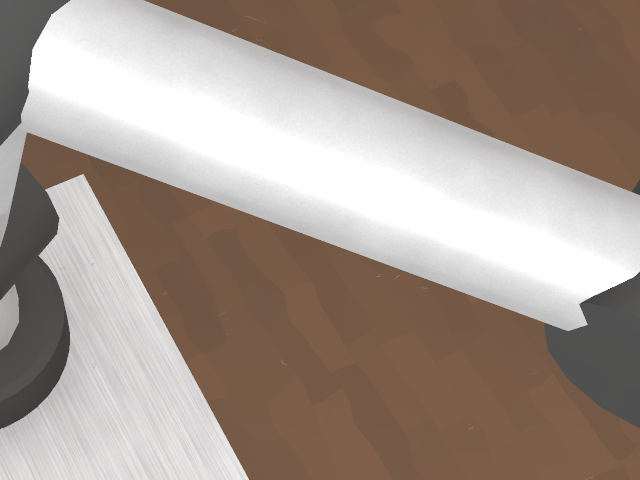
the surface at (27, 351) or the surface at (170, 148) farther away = The surface at (27, 351)
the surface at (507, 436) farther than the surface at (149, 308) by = 0.807 m
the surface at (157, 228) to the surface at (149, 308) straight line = 0.935 m
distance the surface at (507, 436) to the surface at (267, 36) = 0.550 m
